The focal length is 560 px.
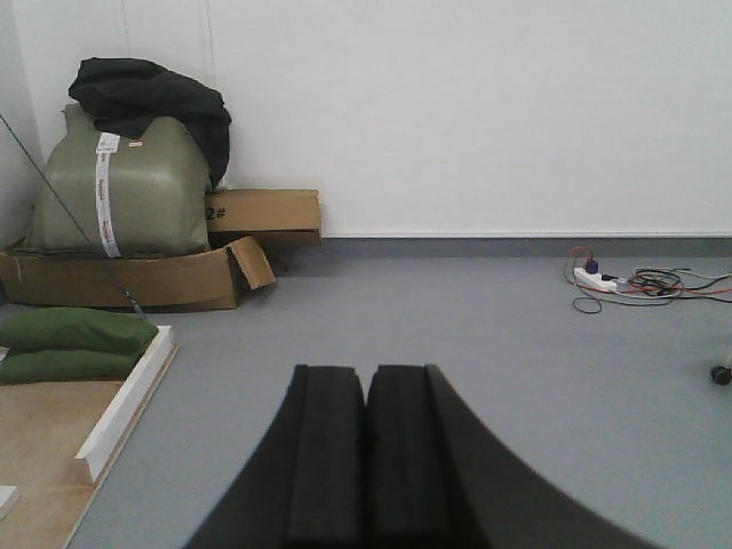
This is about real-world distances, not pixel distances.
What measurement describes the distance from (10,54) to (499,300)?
220.3 centimetres

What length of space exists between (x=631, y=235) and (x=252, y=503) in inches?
113.67

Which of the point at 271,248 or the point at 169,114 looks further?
the point at 271,248

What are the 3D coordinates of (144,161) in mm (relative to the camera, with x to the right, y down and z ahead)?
(-807, -342, 2073)

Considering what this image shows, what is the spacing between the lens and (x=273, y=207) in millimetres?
2351

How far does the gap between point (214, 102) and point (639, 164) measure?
1862mm

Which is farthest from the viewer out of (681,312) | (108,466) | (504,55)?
(504,55)

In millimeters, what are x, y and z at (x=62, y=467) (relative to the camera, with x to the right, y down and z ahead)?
(-725, 505, 1360)

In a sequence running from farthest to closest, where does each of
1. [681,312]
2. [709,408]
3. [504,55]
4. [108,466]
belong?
[504,55] → [681,312] → [709,408] → [108,466]

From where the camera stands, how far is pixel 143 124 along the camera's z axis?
2169 mm

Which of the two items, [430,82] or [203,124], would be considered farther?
[430,82]

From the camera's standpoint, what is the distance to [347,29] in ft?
7.705

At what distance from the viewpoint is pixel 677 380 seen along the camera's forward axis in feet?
5.723

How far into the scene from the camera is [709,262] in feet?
8.723

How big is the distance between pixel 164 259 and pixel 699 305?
2048 millimetres

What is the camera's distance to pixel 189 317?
213.4cm

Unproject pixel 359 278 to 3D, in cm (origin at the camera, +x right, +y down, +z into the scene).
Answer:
(-2.9, 10.0, 247.9)

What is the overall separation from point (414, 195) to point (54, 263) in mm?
1490

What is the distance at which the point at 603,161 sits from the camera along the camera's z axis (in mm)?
2557

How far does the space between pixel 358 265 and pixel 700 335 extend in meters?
1.375

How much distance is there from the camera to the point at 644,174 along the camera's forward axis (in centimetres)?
257.8

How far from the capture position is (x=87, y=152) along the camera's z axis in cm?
207.6

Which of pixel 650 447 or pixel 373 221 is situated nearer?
pixel 650 447
